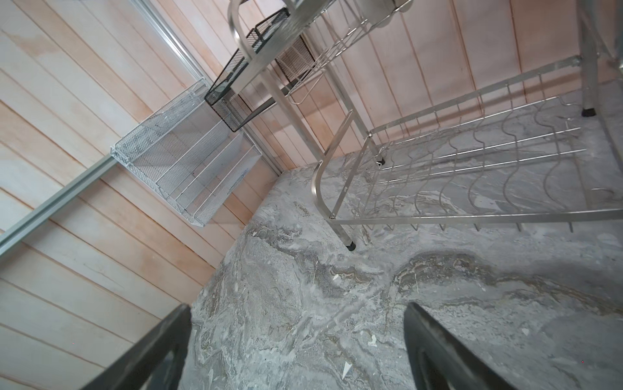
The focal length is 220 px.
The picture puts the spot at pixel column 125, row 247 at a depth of 67 centimetres.
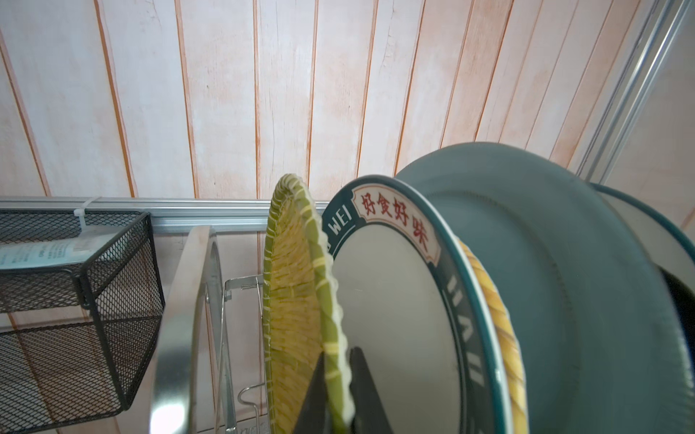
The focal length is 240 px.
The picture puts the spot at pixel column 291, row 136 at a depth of 32 centimetres.
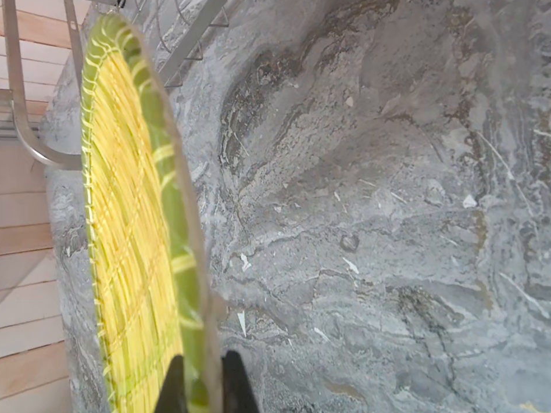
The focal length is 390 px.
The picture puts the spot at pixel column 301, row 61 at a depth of 29 centimetres.
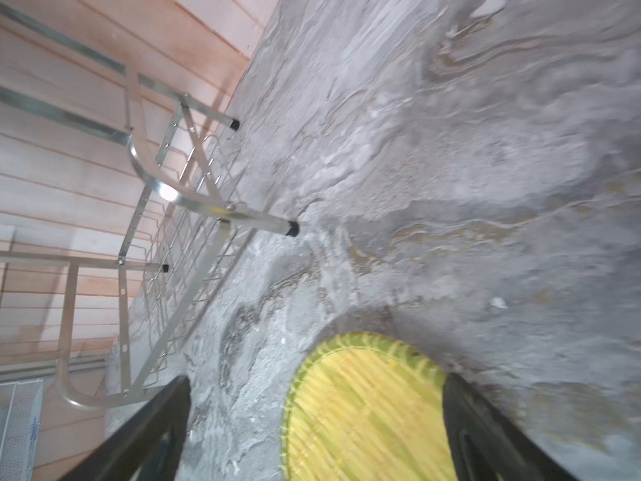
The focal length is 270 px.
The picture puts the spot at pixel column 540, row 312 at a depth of 15 centimetres.
